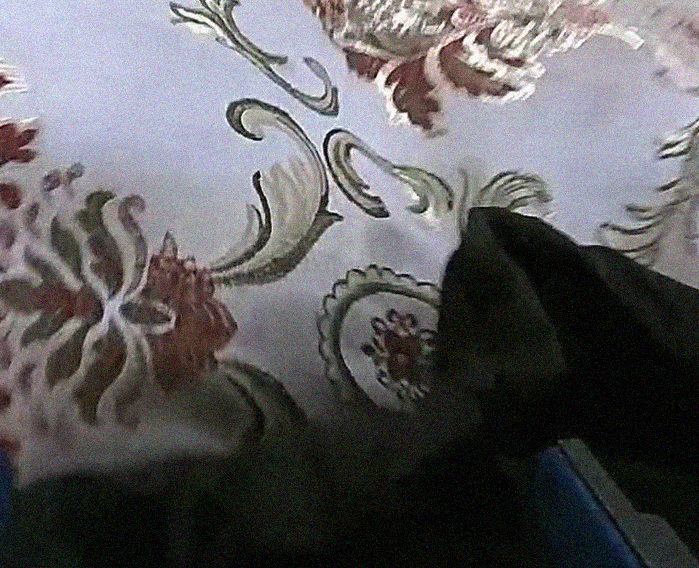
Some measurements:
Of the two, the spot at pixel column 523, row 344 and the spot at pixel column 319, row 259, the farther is the spot at pixel column 319, row 259.
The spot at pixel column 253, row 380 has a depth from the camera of 8 inches.
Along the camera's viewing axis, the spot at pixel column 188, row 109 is 8 inches out.
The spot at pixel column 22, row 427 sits 6 inches from the camera.
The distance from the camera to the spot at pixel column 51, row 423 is 6 inches.
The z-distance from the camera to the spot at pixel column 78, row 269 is 7 inches.
